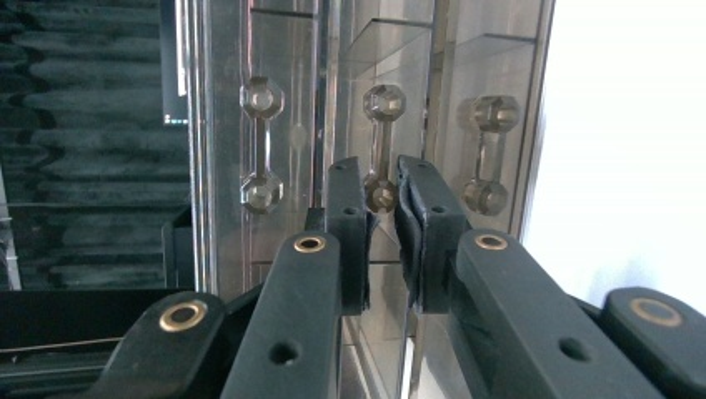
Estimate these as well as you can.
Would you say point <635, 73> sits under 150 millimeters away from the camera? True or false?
True.
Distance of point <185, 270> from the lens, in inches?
56.4
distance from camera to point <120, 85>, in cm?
206.5
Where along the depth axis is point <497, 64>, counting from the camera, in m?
0.102
